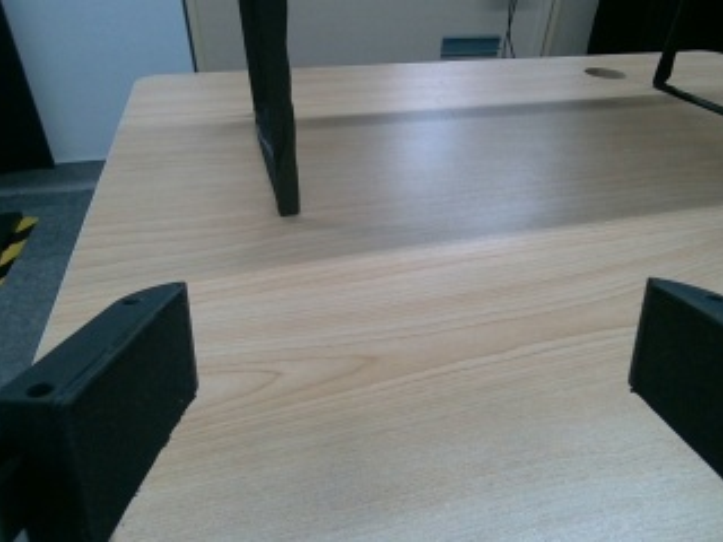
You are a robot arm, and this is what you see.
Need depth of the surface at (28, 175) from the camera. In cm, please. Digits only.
188.0
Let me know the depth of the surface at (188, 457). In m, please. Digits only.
0.175
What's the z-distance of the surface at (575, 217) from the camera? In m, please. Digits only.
0.332
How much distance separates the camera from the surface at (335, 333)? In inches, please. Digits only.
9.1
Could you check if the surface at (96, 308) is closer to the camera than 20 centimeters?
No
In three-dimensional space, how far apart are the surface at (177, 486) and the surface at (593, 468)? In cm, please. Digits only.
14.6
